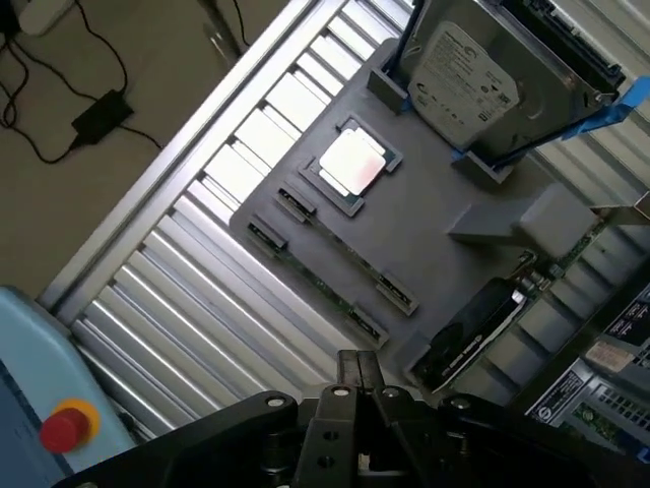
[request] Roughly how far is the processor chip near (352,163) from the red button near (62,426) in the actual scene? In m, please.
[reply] approx 0.288 m
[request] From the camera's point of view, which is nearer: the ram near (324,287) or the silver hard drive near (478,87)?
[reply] The silver hard drive is nearer the lens.
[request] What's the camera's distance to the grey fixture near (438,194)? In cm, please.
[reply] Looks like 32.8 cm.
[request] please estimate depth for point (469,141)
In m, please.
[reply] Roughly 0.295 m.
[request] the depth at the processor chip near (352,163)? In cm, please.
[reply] The camera is 31.5 cm from the processor chip near (352,163).
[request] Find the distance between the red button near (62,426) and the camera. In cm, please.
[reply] It's about 28.3 cm away.
